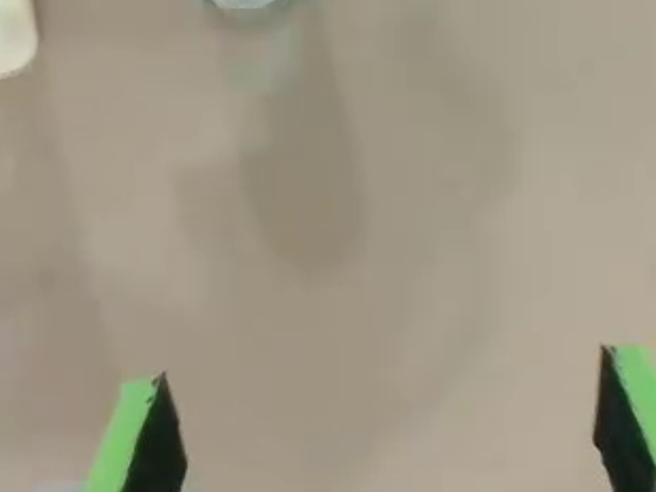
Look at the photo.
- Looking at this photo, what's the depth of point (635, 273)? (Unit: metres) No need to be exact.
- ~0.40 metres
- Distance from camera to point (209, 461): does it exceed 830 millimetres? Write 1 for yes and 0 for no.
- 0
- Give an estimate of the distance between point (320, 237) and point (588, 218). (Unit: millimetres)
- ~141 millimetres
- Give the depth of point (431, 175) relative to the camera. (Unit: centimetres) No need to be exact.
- ~38 centimetres
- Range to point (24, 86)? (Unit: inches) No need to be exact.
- ~14 inches
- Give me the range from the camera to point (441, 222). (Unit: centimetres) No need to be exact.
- ~38 centimetres
